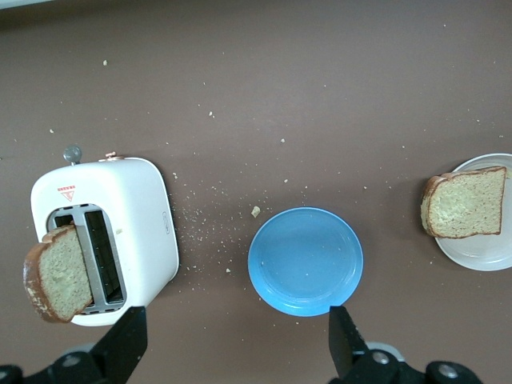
how far forward must the claw go to be level with the toaster near (113,198)
Answer:
About 23.2 cm.
I'd like the distance from the camera to the blue plate near (305,252).
Answer:
Roughly 54.9 cm.
Is the blue plate near (305,252) found on the right side of the jaws from the camera's view? Write 1 for yes and 0 for no.
Answer:
1
Which direction, up or down in its own view, must the hand go to point right at the toaster near (113,198)?
Answer:
Up, in its own frame.
